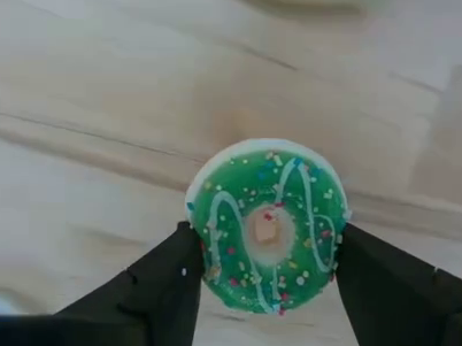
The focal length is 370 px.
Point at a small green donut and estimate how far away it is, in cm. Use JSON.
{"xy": [266, 198], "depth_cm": 9.8}
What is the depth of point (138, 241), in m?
0.14
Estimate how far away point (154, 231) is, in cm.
13.9
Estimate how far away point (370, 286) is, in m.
0.08
